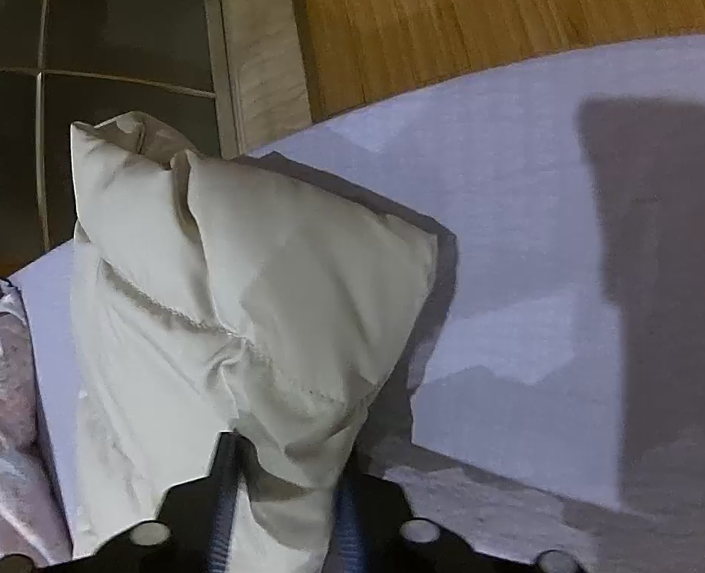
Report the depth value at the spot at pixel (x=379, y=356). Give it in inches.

About 4.3 inches.

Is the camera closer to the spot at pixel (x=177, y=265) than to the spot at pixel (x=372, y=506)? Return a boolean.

False

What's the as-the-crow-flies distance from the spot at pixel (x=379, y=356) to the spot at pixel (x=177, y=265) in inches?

About 2.3 inches.

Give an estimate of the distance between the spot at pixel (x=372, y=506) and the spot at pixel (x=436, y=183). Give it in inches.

About 2.9 inches.

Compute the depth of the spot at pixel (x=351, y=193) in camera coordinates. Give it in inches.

About 4.7 inches.

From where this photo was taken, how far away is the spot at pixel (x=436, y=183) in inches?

About 4.2 inches.

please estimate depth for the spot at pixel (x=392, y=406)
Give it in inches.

About 4.6 inches.

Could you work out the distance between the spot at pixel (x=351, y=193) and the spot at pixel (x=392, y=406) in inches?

About 2.2 inches.

